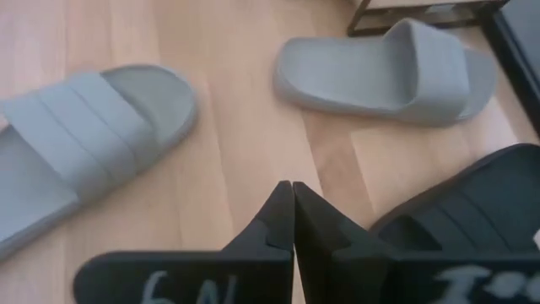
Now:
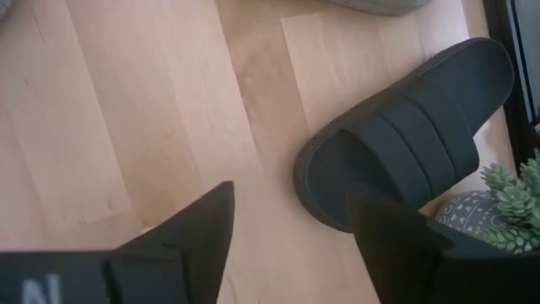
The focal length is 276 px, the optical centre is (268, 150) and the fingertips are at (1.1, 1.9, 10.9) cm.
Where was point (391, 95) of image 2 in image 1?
[445, 189]
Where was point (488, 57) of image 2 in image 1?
[536, 159]
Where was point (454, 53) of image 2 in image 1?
[500, 156]
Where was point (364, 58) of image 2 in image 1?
[419, 160]
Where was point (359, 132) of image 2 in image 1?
[417, 217]
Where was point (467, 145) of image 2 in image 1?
[524, 240]
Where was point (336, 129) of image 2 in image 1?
[398, 214]
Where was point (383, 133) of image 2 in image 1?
[440, 219]
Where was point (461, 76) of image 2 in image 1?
[511, 175]
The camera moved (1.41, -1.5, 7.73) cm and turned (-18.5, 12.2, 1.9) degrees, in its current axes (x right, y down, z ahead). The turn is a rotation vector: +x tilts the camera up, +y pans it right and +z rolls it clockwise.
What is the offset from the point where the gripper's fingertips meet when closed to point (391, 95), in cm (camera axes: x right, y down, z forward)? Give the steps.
In image 1: (445, 189)
Lens distortion: small, but the point shifts too little to triangulate reliably
Depth ≈ 21.0 cm
Right of the camera = (x - centre x) · depth / focal length = (391 - 268) · 21.0 / 276 = 9.4 cm
Down from the camera = (y - centre y) · depth / focal length = (95 - 150) · 21.0 / 276 = -4.2 cm
From the fingertips = (right, down, depth) - fingertips = (9.4, -4.2, 21.0) - (1.1, 1.9, 10.9) = (8.3, -6.1, 10.1) cm
Would closing now pinch that exact spot? no
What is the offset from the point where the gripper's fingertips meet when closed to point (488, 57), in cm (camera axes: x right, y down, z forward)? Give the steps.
In image 1: (536, 159)
Lens distortion: small
Corrected for the turn = (536, 159) rotated by (18.5, -12.2, -1.9) degrees = (447, 66)
Parallax in x = 447 - 488 = -41 px
Pixels from centre = 447 - 268 = 179 px
Depth = (focal length · move right - pixels from centre · move ahead) / parallax = (276 · 1.41 - 179 · 7.73) / (-41) = (389.16 - 1383.67) / (-41) = -994.51 / (-41) = 24.3 cm
Right of the camera ≈ 19.6 cm
Down from the camera ≈ -8.2 cm
From the fingertips = (right, down, depth) - fingertips = (19.6, -8.2, 24.3) - (1.1, 1.9, 10.9) = (18.5, -10.1, 13.4) cm
Would closing now pinch that exact spot? no
